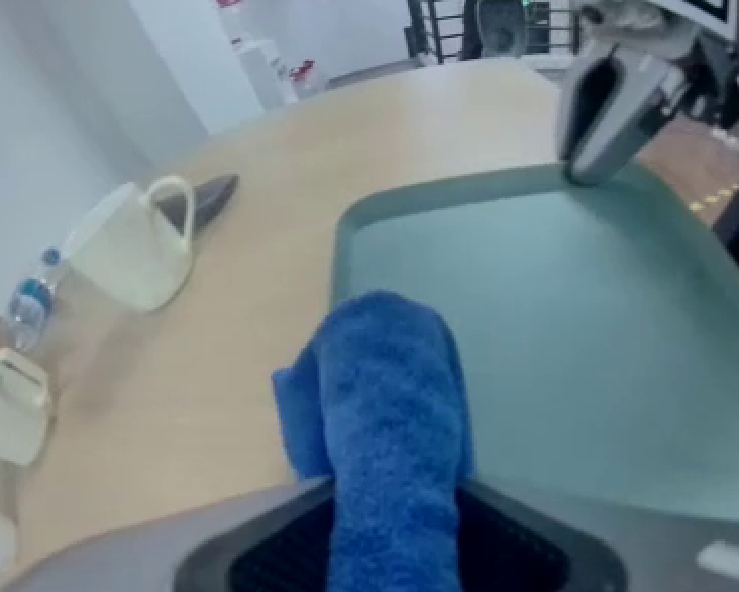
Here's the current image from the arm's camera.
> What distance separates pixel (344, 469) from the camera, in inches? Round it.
about 3 in
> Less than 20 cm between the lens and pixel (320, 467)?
yes
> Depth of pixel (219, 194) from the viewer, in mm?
about 306 mm
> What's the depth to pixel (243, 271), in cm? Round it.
about 23 cm
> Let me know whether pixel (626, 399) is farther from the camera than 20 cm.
no
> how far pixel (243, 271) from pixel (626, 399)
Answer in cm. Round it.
about 26 cm
